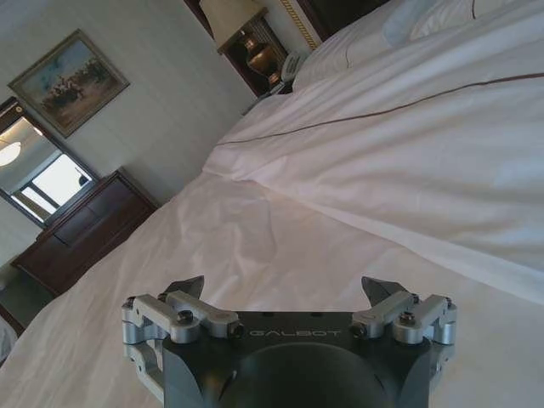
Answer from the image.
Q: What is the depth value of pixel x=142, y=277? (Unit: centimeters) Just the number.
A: 93.4
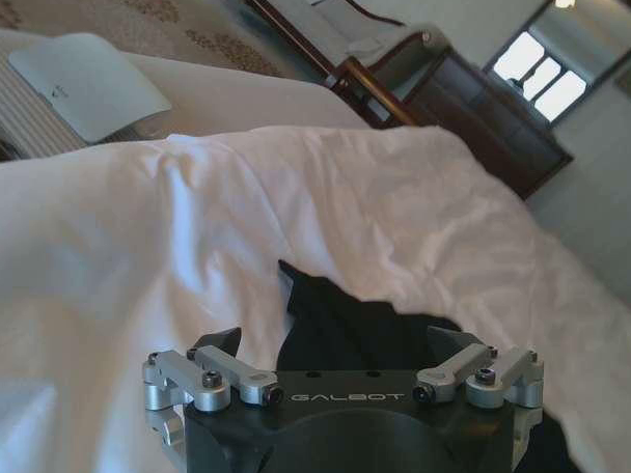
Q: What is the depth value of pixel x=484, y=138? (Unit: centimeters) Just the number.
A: 288.5
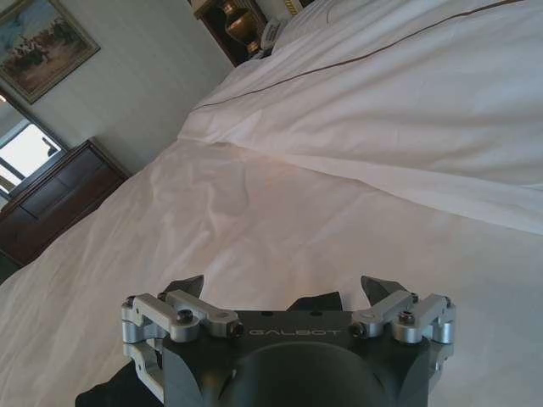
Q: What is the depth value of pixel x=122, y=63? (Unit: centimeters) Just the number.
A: 307.9
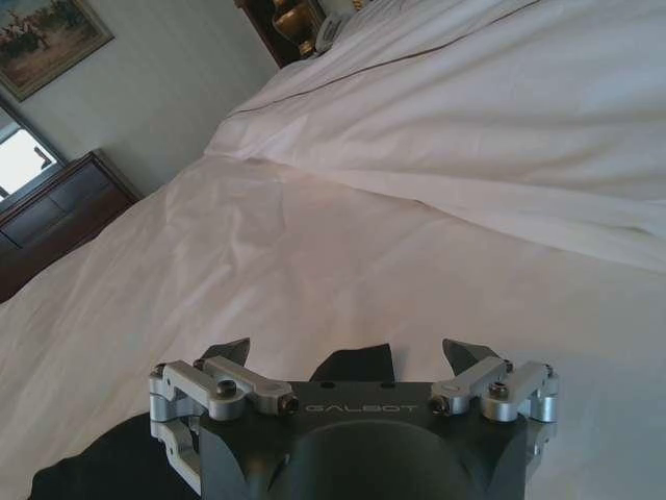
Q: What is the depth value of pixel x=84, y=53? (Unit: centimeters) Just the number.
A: 285.4
